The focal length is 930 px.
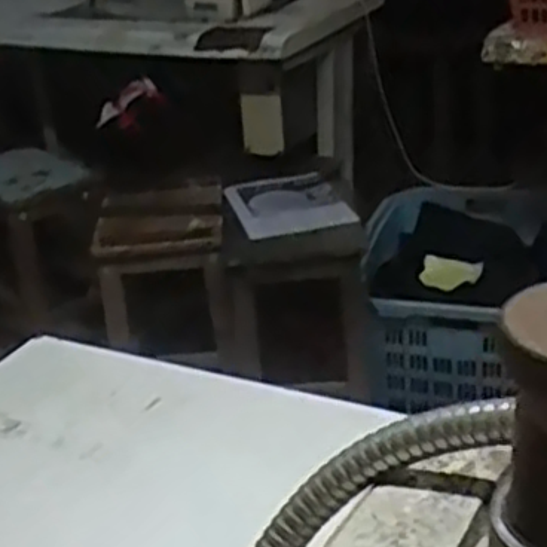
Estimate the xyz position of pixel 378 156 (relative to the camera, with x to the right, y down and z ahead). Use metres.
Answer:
(0.242, -0.270, 2.150)

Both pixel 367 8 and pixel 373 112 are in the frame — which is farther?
pixel 373 112

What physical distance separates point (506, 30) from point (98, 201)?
0.850m

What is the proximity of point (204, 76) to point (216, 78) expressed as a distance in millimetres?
23

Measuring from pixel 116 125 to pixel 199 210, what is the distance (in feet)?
1.233

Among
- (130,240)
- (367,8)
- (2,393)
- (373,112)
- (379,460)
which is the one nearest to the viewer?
(379,460)

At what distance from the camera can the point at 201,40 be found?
1646mm

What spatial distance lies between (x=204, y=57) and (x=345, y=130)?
1.263 feet

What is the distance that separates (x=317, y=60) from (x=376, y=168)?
1.606 ft

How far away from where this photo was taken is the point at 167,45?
169.1 centimetres

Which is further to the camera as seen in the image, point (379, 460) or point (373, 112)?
point (373, 112)

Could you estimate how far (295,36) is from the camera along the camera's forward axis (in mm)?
1598

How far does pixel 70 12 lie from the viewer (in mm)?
1934

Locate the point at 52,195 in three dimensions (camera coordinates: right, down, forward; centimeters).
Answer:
(-43.5, -15.4, 181.4)

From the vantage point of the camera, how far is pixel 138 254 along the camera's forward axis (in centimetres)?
156.0

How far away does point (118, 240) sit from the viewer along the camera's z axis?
1.601 meters

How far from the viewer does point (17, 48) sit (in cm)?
194.8

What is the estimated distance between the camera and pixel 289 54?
1588 millimetres

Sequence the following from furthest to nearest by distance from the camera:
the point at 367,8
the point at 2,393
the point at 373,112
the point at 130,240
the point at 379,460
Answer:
the point at 373,112, the point at 367,8, the point at 130,240, the point at 2,393, the point at 379,460

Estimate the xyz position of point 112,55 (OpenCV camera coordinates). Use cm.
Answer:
(-29.8, -40.3, 170.2)

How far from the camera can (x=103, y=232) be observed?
1.606m

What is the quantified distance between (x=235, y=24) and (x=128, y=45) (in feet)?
0.659

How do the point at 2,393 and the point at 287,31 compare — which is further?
the point at 287,31
